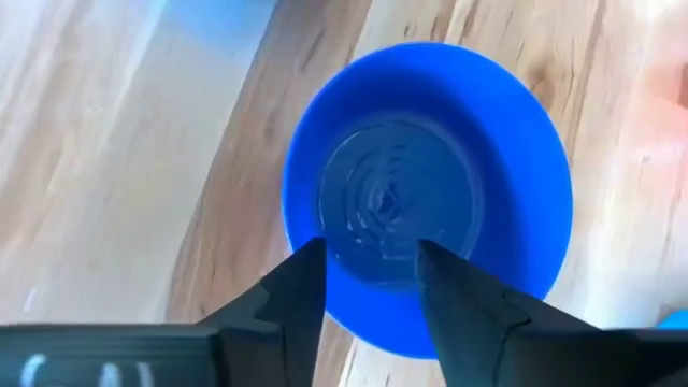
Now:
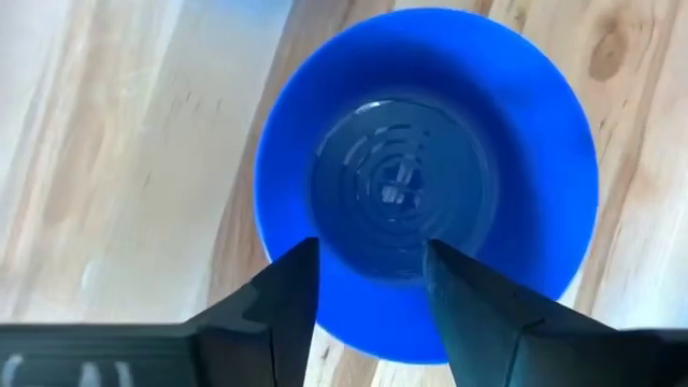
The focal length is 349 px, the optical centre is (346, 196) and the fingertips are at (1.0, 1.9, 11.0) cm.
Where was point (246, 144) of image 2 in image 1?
[212, 166]
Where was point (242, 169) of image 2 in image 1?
[207, 190]
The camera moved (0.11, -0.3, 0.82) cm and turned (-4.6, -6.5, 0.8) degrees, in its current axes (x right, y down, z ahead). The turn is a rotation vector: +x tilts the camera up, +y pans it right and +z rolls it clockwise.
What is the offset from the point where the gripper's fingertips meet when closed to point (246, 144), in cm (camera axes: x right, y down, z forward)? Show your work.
Same point in image 1: (212, 166)
Lens distortion: small
Without the rotation = (212, 166) rotated by (4.6, 6.5, -0.8) degrees = (254, 141)
Disparity in x = 254 − 246 = 8 px, too small to triangulate
Estimated depth ≈ 15.3 cm
Right of the camera = (x − centre x) × depth ÷ focal length = (246 − 346) × 15.3 ÷ 349 = -4.4 cm
Down from the camera = (y − centre y) × depth ÷ focal length = (144 − 196) × 15.3 ÷ 349 = -2.3 cm
From the fingertips = (right, down, depth) − fingertips = (-4.4, -2.3, 15.3) − (1.0, 1.9, 11.0) = (-5.4, -4.2, 4.3) cm
Would closing now pinch that exact spot? no
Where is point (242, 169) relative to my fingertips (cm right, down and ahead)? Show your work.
Same point in image 1: (207, 190)
Lens distortion: small
Without the rotation = (207, 190) rotated by (4.6, 6.5, -0.8) degrees = (250, 164)
Disparity in x = 250 − 242 = 8 px, too small to triangulate
Estimated depth ≈ 15.3 cm
Right of the camera = (x − centre x) × depth ÷ focal length = (242 − 346) × 15.3 ÷ 349 = -4.6 cm
Down from the camera = (y − centre y) × depth ÷ focal length = (169 − 196) × 15.3 ÷ 349 = -1.2 cm
From the fingertips = (right, down, depth) − fingertips = (-4.6, -1.2, 15.3) − (1.0, 1.9, 11.0) = (-5.6, -3.1, 4.3) cm
Would closing now pinch that exact spot? no
